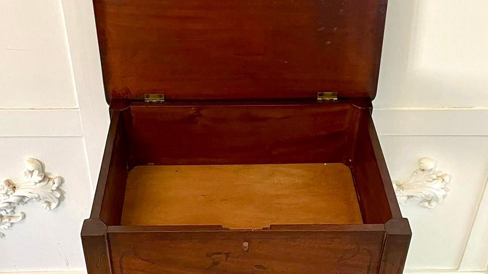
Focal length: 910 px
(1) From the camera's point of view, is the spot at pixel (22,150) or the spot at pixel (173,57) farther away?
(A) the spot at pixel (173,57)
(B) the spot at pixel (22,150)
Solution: B
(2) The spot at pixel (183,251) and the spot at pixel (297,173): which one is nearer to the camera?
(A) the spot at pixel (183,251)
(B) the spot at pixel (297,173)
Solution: A
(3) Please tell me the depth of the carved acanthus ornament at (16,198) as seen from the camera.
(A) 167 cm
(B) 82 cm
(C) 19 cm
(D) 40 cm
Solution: A
